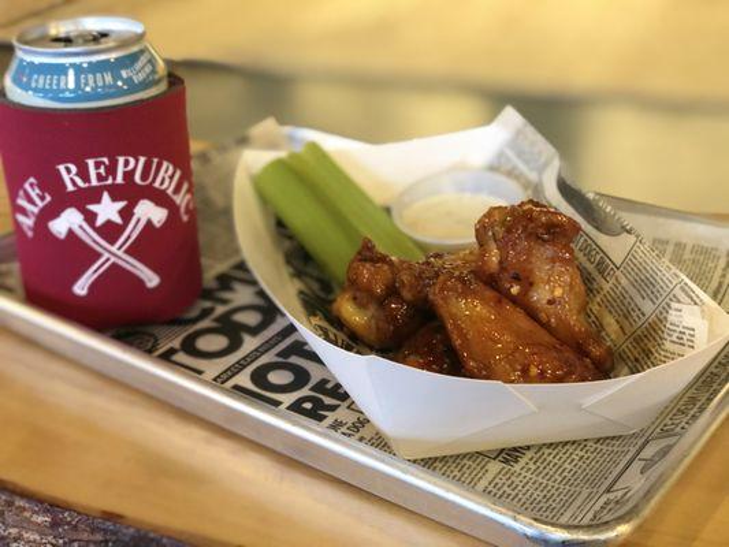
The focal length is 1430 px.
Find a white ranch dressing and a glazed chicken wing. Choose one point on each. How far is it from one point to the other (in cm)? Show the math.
White ranch dressing: at (447, 215), depth: about 70.4 cm
Glazed chicken wing: at (540, 272), depth: about 58.2 cm
Gap across the image: about 4.2 cm
Depth gap = 70.4 - 58.2 = 12.2 cm
Distance = sqrt(gap across the image^2 + depth gap^2) = sqrt(4.2^2 + 12.2^2) = 12.9 cm
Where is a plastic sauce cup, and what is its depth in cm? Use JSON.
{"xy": [452, 207], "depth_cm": 71.0}
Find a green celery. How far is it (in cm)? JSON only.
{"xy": [350, 201], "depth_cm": 70.3}
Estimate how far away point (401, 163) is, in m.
0.734
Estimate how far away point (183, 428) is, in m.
0.590
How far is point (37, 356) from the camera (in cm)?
63.4
